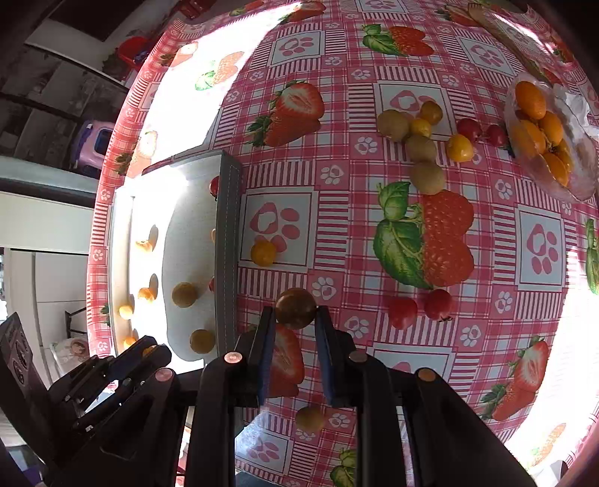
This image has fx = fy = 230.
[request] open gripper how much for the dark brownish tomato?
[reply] 2.2 centimeters
